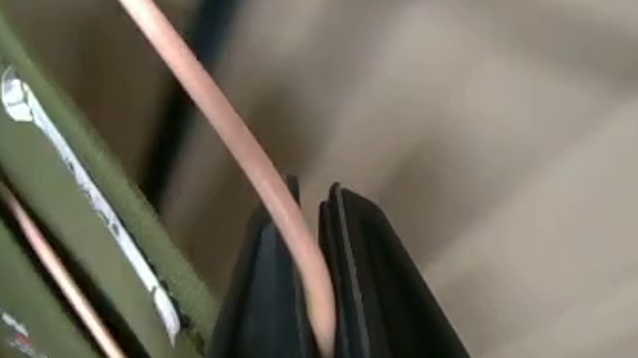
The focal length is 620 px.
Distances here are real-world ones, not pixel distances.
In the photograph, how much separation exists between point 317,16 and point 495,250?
376mm

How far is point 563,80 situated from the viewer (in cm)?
56.4

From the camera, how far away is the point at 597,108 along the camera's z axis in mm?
579

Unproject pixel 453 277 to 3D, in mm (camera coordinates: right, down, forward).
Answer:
(174, 130, 810)

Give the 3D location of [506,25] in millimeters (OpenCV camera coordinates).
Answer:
(150, -122, 522)

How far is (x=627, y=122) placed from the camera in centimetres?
57.9

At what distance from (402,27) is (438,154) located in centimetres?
17.3

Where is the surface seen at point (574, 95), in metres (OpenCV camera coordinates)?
(0.225, -0.072, 0.573)

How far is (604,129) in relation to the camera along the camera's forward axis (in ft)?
1.94

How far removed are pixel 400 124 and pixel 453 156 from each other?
7.2cm

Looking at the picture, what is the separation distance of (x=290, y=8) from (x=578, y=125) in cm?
28.9

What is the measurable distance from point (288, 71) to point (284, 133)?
0.311ft

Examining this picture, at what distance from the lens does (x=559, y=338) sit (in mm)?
844

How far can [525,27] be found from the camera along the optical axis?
52.3 cm

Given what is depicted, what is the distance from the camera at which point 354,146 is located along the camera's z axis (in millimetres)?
669

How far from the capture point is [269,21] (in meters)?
0.54

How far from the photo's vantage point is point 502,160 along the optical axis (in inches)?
25.63

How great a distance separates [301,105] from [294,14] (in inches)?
4.48
